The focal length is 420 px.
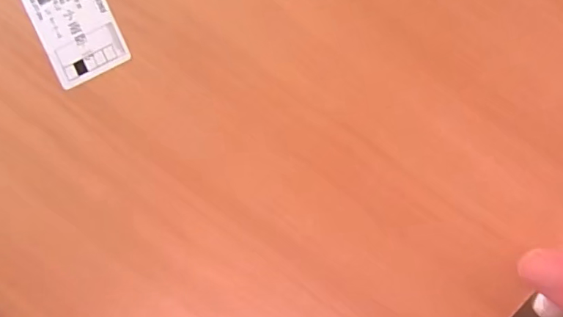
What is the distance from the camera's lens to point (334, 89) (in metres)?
0.203

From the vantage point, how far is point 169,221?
0.229 m

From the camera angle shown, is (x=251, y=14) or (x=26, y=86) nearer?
(x=251, y=14)

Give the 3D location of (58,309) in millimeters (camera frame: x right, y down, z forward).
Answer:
(-124, 85, 243)

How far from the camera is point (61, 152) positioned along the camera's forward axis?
0.232 metres

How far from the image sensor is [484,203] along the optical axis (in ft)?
0.644

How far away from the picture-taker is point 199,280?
0.230 meters

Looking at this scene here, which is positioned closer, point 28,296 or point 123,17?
point 123,17

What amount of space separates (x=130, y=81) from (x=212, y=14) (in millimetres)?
54

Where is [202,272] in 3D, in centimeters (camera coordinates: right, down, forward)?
(-4.2, 6.2, 23.0)

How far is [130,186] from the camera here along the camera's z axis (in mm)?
230

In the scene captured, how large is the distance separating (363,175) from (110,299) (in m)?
0.156

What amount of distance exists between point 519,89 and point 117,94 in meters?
0.198

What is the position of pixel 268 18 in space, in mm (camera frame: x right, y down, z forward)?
(-6, -67, 205)

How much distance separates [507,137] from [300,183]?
102 millimetres

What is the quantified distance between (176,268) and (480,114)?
17.6 centimetres

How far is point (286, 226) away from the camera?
216 millimetres

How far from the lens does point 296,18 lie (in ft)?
0.666

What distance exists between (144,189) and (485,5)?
192 millimetres

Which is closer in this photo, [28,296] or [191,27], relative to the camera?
[191,27]

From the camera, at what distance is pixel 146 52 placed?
0.717 feet
